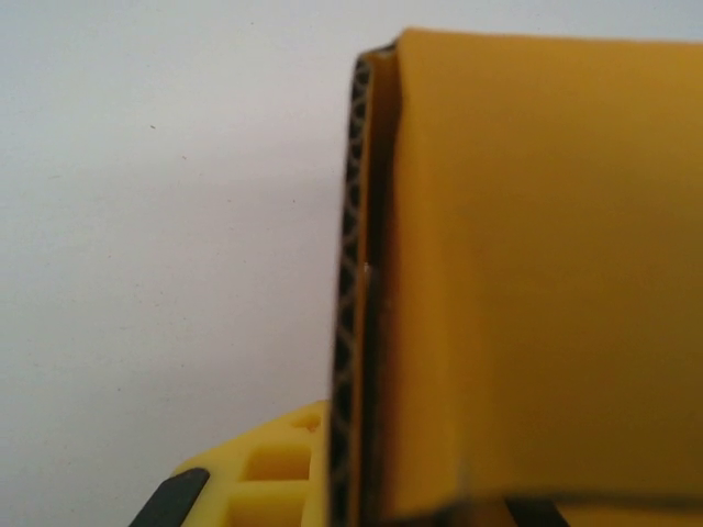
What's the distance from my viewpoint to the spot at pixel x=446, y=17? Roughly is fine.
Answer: roughly 221 mm
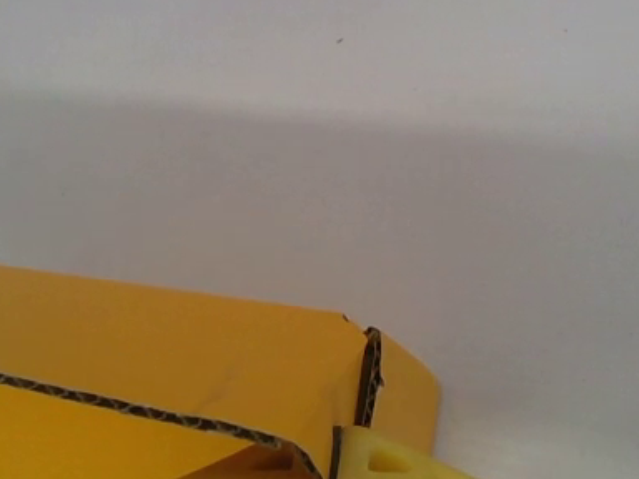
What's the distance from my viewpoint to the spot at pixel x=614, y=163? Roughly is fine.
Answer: roughly 207 mm
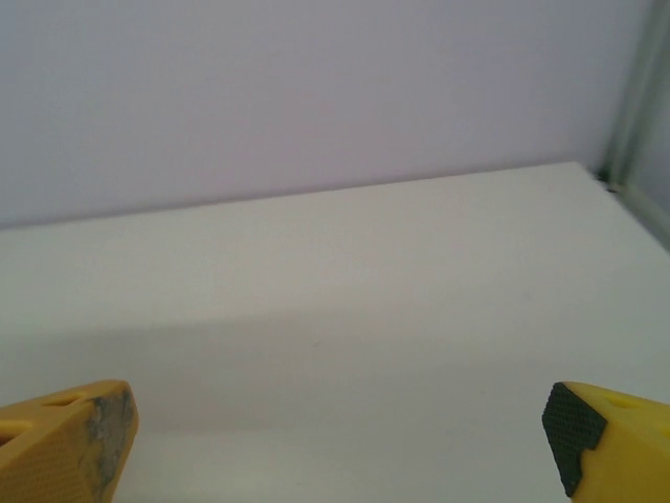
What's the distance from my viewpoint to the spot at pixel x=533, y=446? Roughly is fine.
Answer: roughly 284 mm
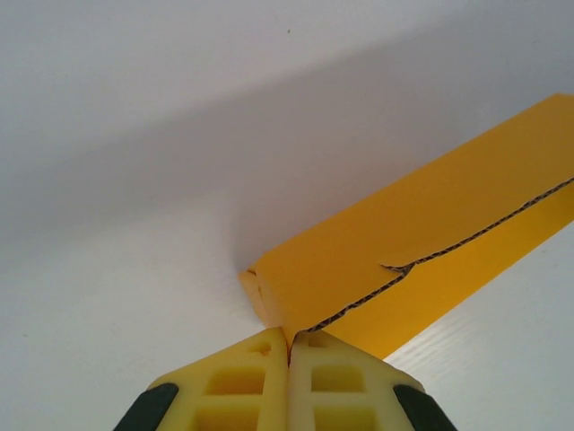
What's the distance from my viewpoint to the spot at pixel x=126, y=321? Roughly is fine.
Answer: roughly 204 mm
